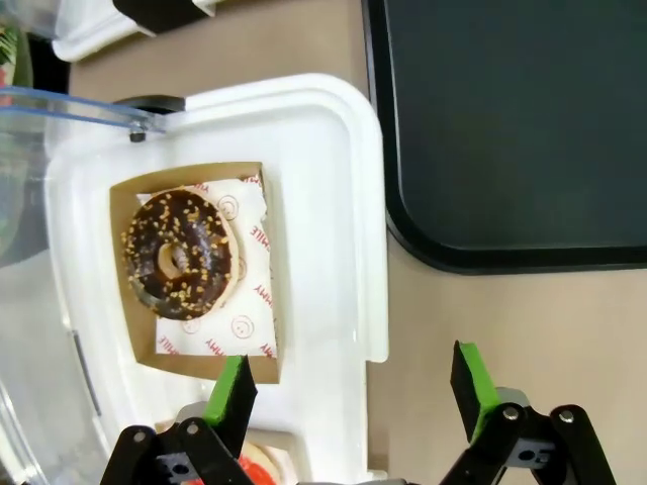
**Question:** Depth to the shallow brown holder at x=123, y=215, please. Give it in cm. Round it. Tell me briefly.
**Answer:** The camera is 25 cm from the shallow brown holder at x=123, y=215.

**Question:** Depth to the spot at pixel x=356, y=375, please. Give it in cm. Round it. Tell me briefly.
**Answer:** The camera is 25 cm from the spot at pixel x=356, y=375.

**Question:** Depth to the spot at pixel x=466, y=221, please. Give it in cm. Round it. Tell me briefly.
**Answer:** The camera is 22 cm from the spot at pixel x=466, y=221.

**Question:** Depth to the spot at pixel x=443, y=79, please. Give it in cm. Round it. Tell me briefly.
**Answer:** The camera is 21 cm from the spot at pixel x=443, y=79.

